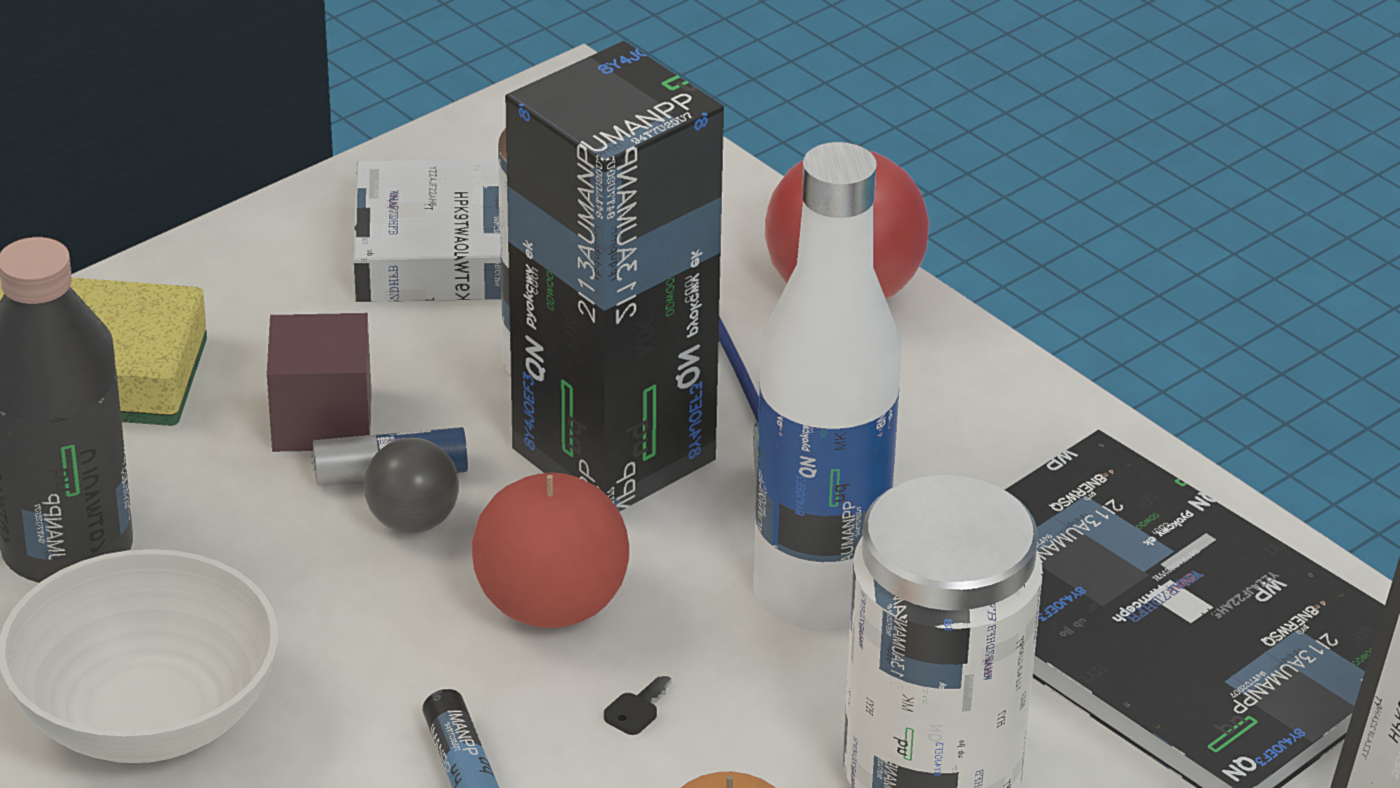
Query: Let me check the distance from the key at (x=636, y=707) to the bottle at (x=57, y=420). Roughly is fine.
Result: The straight-line distance between the key at (x=636, y=707) and the bottle at (x=57, y=420) is 28 cm.
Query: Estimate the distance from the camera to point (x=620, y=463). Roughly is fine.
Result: In this image, the depth of point (x=620, y=463) is roughly 171 cm.
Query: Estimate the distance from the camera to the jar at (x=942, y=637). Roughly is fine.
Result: The distance from the camera to the jar at (x=942, y=637) is 149 cm.
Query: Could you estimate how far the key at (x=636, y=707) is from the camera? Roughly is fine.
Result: The range from the camera to the key at (x=636, y=707) is 162 cm.
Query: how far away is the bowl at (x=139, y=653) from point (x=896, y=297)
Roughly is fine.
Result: The vector from point (x=896, y=297) to the bowl at (x=139, y=653) has a length of 44 cm.
